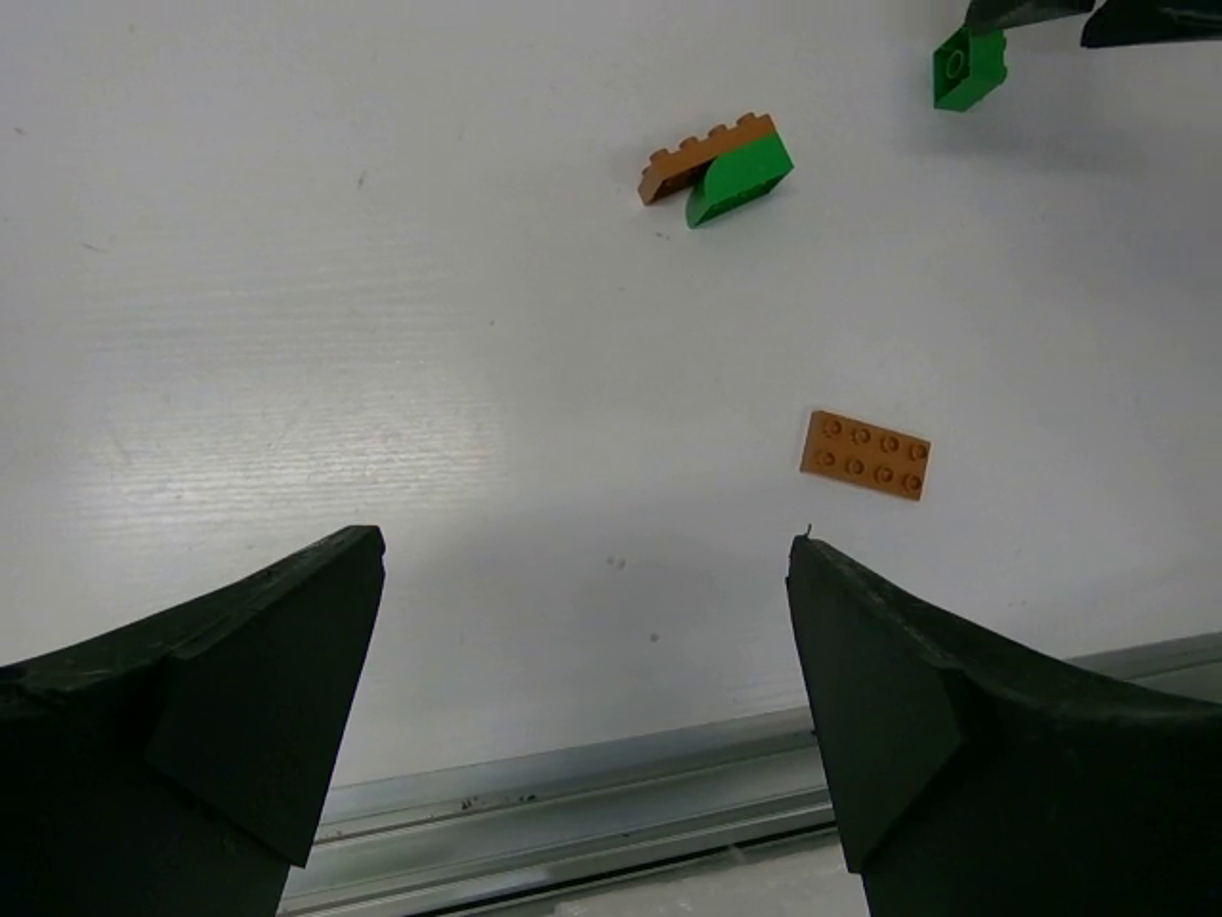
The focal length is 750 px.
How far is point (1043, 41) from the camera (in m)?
0.417
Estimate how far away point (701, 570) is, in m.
0.364
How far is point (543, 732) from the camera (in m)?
0.347
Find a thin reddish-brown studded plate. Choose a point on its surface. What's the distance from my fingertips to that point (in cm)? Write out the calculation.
Where the fingertips would meet: pixel (580, 549), depth ~ 14.9 cm
Thin reddish-brown studded plate: pixel (846, 449), depth ~ 37.4 cm
Forward = object depth - fingertip depth = 37.4 - 14.9 = 22.5 cm
Right of the fingertips ~ 12.4 cm
Down from the fingertips ~ -2.4 cm
Total distance = sqrt(forward**2 + right**2 + down**2) = sqrt(22.5**2 + 12.4**2 + (-2.4)**2) = 25.8 cm
